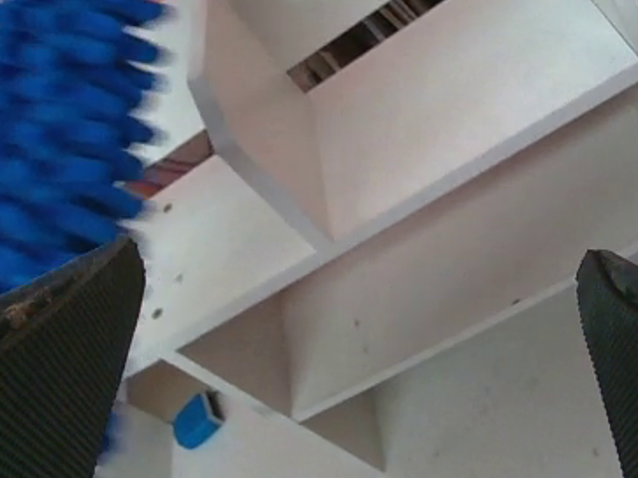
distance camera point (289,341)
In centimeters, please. The depth is 55.0 cm.
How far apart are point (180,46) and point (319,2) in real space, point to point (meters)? I get 0.091 m.
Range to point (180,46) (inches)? It's 17.0 in away.
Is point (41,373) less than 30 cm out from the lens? Yes.
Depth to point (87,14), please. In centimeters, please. Around 21.4 cm.
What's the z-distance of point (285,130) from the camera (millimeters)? Somewhere near 397 mm.
